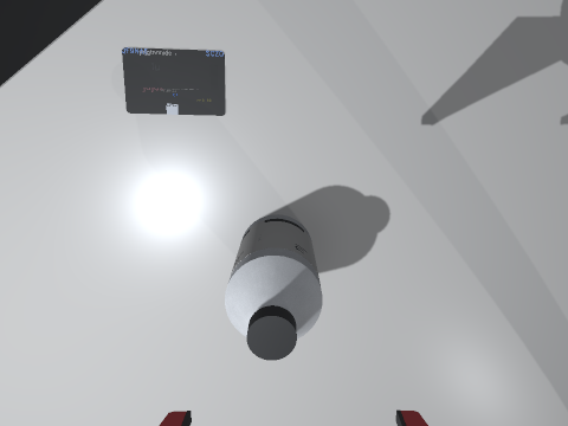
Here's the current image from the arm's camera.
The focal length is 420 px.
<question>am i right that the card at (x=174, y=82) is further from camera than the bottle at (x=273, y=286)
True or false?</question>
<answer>true</answer>
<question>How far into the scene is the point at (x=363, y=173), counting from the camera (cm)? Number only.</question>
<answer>38.4</answer>
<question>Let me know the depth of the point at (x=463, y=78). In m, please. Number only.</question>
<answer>0.363</answer>
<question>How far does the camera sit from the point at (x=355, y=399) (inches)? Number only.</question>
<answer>17.6</answer>
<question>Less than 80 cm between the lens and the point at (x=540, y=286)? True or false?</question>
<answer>true</answer>
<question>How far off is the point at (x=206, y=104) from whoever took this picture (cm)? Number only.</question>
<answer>36.9</answer>
